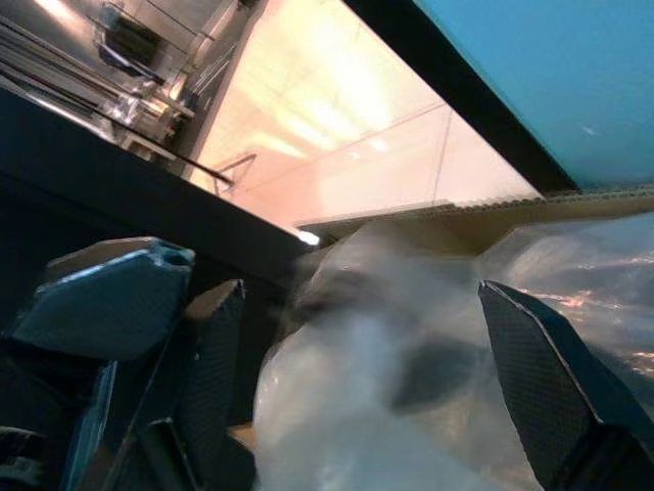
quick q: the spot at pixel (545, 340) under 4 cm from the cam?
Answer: no
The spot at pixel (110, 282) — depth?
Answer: 7.4 cm
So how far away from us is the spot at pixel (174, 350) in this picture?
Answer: 7.5 cm
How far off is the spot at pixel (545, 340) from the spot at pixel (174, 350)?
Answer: 7.1 cm
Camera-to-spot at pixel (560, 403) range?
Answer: 7.5 cm
